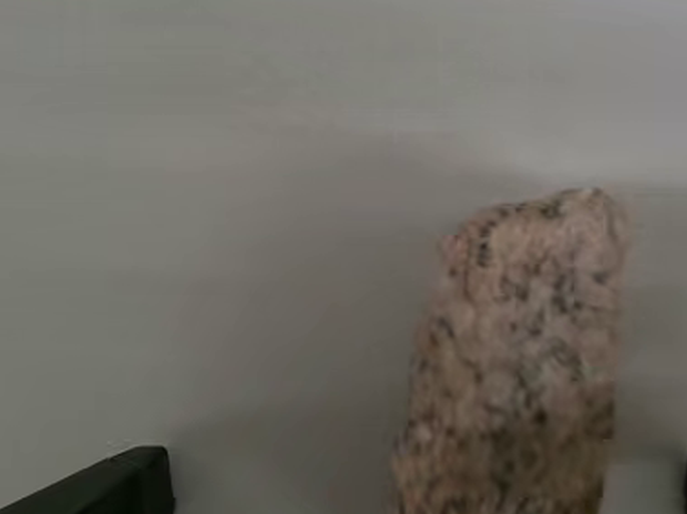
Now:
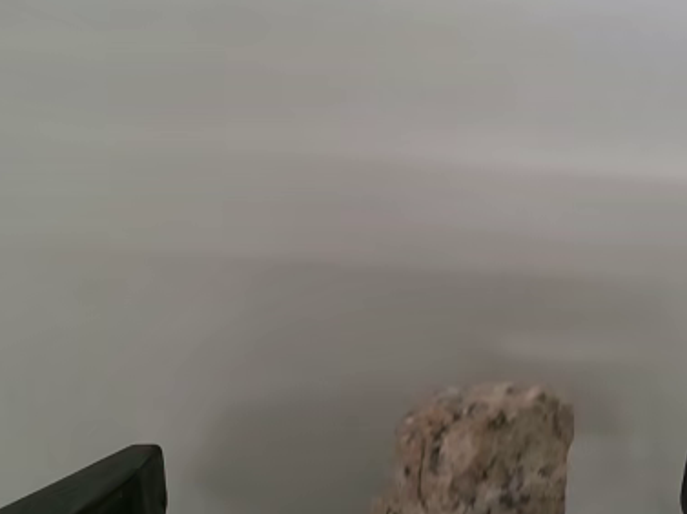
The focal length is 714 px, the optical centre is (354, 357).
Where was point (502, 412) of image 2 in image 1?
[555, 201]
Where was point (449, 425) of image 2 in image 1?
[497, 220]
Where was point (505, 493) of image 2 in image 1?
[558, 294]
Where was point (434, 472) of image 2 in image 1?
[482, 267]
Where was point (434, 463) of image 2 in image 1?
[482, 258]
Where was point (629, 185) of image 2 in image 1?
[675, 30]
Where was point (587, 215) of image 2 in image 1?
[630, 63]
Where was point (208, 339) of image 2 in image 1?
[232, 195]
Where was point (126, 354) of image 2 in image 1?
[147, 212]
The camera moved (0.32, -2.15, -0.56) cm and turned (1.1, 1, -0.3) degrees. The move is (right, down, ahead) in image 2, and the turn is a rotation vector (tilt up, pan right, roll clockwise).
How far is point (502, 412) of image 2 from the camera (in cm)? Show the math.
Match in image 1: (555, 201)
Lens distortion: small
With the camera's turn undone = (555, 201) rotated by (-1.1, -1, 0.3) degrees = (542, 217)
Shift in y = 217 - 412 = -195 px
Pixels from centre = 217 - 357 = -140 px
Depth = (focal length × move down - pixels from centre × move ahead) / shift = (714 × (-2.15) - (-140) × (-0.56)) / (-195) = (-1535.1 - 78.4) / (-195) = -1613.5 / (-195) = 8.3 cm
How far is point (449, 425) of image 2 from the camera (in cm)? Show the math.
Match in image 1: (497, 220)
Lens distortion: small
With the camera's turn undone = (497, 220) rotated by (-1.1, -1, 0.3) degrees = (484, 235)
Shift in y = 235 - 425 = -190 px
Pixels from centre = 235 - 357 = -122 px
Depth = (focal length × move down - pixels from centre × move ahead) / shift = (714 × (-2.15) - (-122) × (-0.56)) / (-190) = (-1535.1 - 68.32) / (-190) = -1603.42 / (-190) = 8.4 cm
